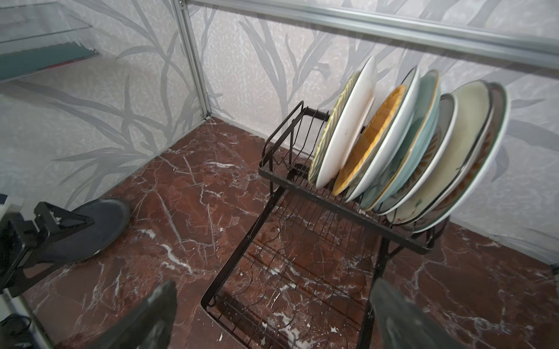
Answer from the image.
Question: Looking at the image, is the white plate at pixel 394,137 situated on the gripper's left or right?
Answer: Right, no doubt.

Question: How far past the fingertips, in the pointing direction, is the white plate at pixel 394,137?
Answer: Around 5.8 in forward.

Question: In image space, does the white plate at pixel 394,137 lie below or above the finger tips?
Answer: In the image, the white plate at pixel 394,137 is above the finger tips.

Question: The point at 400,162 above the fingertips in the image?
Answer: Yes.

